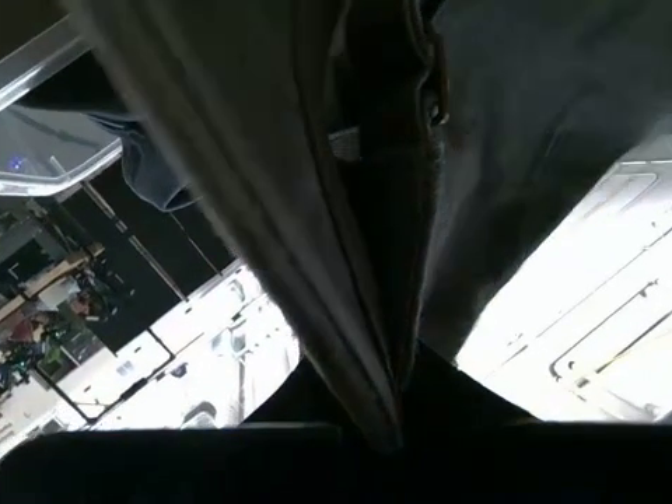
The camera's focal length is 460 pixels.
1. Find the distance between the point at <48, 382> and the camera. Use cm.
~341 centimetres
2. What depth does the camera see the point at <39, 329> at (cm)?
~302 centimetres
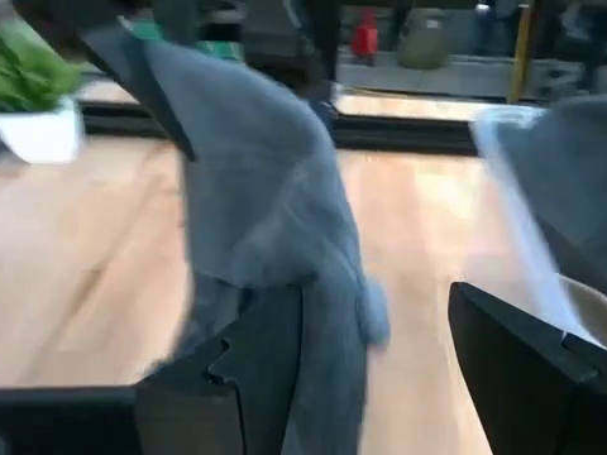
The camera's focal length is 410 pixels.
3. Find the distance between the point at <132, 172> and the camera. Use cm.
~53 centimetres
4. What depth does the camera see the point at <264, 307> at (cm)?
~9 centimetres
